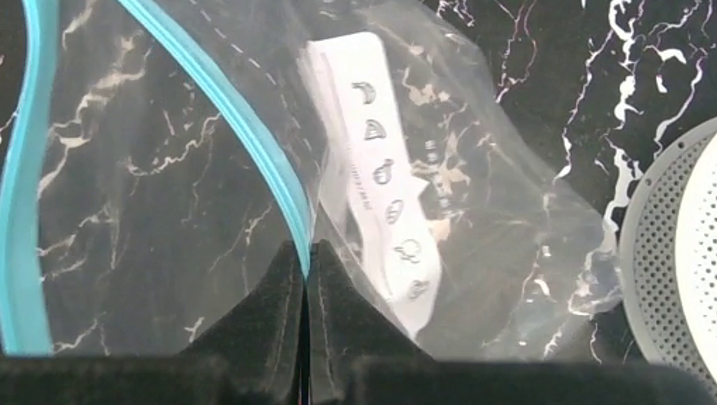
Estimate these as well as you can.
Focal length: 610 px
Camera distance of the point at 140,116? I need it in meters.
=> Approximately 0.375 m.
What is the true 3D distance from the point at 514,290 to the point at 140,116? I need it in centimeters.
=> About 24.9 cm.
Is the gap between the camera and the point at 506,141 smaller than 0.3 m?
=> no
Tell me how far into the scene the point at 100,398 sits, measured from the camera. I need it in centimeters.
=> 3.3 cm or so.
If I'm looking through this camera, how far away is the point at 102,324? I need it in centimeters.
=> Roughly 37.5 cm from the viewpoint.
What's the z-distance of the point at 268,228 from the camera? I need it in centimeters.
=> Maybe 36.2 cm.
